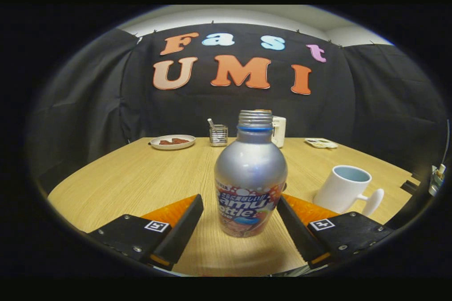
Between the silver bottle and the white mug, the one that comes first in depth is the silver bottle.
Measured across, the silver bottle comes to 5.7 centimetres.
